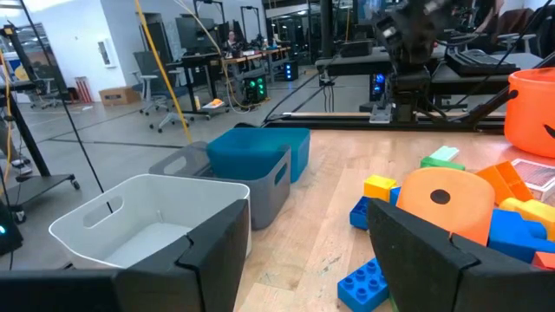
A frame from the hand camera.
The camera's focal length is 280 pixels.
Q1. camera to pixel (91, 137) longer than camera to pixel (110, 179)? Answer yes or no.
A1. Yes

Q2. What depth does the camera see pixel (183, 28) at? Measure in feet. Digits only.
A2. 11.5

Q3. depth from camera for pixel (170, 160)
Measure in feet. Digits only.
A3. 1.5

